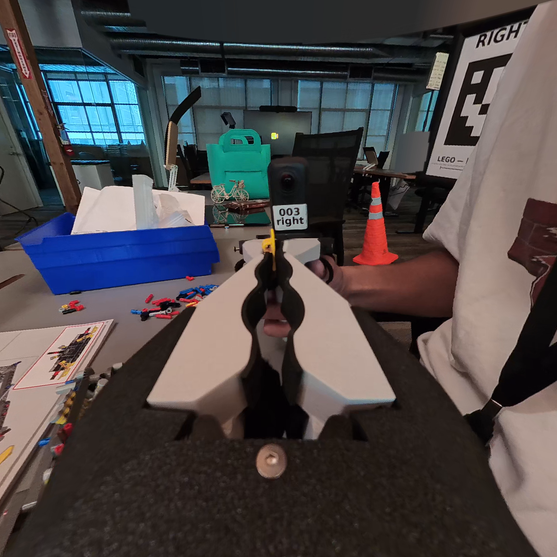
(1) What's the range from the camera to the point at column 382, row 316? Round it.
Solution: It's roughly 17 inches from the lens.
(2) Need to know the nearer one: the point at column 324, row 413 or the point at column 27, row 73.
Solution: The point at column 324, row 413 sits closer.
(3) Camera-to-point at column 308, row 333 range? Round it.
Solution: The depth is 3 inches.
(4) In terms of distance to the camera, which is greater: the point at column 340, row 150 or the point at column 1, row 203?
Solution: The point at column 1, row 203 is further away.
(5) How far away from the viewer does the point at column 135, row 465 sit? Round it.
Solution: Roughly 2 inches.
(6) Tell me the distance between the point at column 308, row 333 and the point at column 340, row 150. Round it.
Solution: About 51 inches, straight-line.
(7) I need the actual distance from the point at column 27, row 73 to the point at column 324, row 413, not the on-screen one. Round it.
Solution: That's roughly 193 inches.
